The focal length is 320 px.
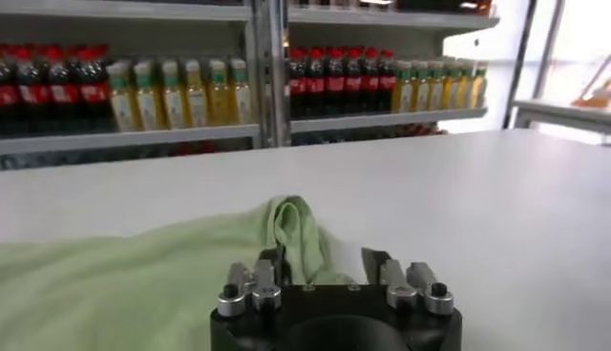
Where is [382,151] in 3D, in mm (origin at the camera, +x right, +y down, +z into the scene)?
(134, -51, 551)

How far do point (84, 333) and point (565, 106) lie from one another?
1.38 meters

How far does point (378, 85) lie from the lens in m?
1.18

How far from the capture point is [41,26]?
1.07 metres

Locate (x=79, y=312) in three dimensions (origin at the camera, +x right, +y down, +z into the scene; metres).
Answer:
(-0.168, 0.098, 0.233)

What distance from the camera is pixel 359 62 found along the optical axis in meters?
1.15

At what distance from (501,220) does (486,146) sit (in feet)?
1.01

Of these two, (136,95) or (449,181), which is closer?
(449,181)

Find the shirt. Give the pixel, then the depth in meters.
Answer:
(142,276), 0.235 meters

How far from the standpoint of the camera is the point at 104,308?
0.694ft

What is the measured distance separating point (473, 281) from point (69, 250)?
331 mm

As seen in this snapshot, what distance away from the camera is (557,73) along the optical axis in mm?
2190

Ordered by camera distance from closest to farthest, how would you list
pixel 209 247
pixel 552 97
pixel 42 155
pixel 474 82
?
pixel 209 247 → pixel 42 155 → pixel 474 82 → pixel 552 97

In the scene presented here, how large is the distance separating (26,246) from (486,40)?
2235 millimetres

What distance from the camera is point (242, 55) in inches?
52.95

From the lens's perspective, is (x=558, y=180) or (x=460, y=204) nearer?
(x=460, y=204)

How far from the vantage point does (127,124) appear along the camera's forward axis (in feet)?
3.14

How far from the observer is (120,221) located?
0.33 meters
